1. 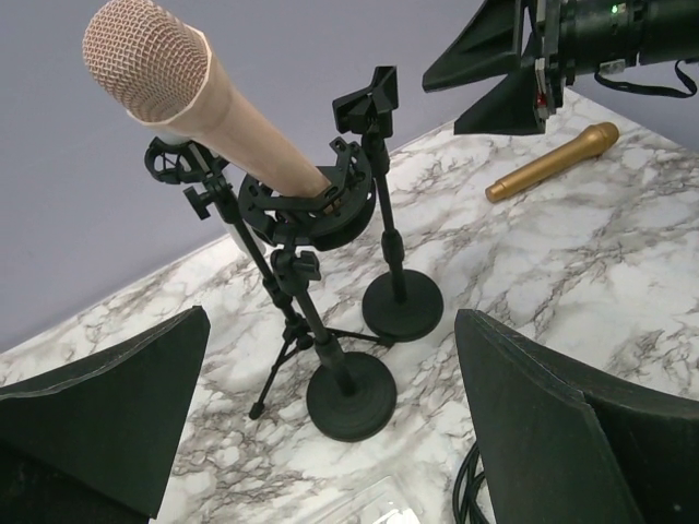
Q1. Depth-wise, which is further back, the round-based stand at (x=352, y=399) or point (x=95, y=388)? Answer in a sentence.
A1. The round-based stand at (x=352, y=399) sits farther back.

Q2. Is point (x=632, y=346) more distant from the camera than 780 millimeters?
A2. No

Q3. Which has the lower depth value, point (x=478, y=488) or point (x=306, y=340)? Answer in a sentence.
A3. Point (x=478, y=488) is closest.

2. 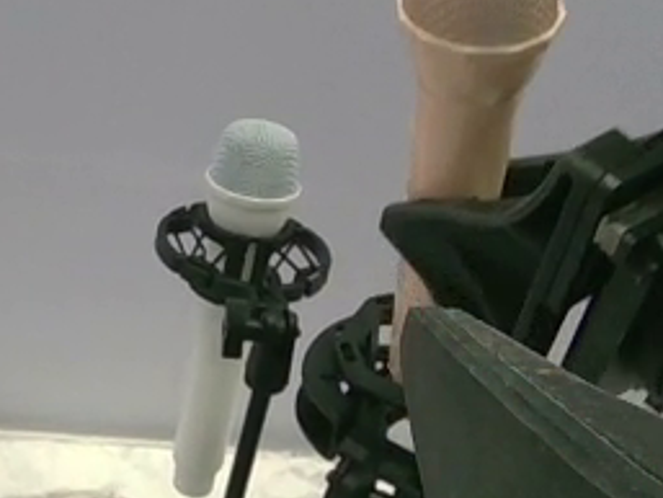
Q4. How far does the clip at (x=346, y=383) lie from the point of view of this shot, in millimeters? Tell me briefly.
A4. Roughly 440 millimeters from the viewpoint.

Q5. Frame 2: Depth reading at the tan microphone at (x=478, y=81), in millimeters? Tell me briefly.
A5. Around 315 millimeters.

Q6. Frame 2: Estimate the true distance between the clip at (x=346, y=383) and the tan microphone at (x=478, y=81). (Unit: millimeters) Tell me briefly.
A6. approx 170 millimeters

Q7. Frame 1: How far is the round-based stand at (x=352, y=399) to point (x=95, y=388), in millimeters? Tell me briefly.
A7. Roughly 441 millimeters in a straight line.

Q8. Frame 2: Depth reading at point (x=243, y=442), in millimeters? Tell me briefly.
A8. About 501 millimeters from the camera.

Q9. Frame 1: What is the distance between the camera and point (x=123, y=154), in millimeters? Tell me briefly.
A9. About 574 millimeters from the camera.

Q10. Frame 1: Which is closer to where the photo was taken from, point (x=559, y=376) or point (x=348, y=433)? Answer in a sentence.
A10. Point (x=559, y=376) is the nearer one.

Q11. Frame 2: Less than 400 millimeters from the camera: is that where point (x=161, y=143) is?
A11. No

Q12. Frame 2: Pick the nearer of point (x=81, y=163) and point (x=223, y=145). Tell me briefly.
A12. Point (x=223, y=145), I think.

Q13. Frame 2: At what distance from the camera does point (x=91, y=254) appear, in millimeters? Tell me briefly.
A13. Somewhere near 752 millimeters.

